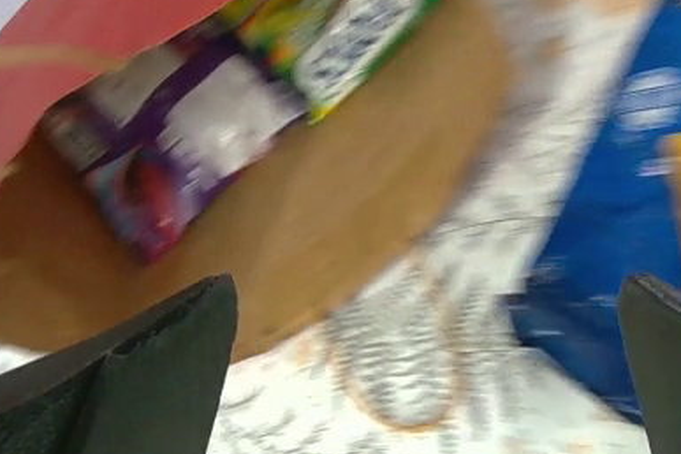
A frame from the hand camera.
> If you stood in front of the camera facing into its lens, which hand would be on the side of the paper bag at (14,261): right or left?
A) left
B) right
B
> To drag the purple snack packet at (164,129) toward the middle of the image, which side of it do you hold, right or left?
A) left
B) right
B
> If the next step is backing off from the purple snack packet at (164,129), which way, left or right in the camera image, should the gripper head?
A) right
B) left
A
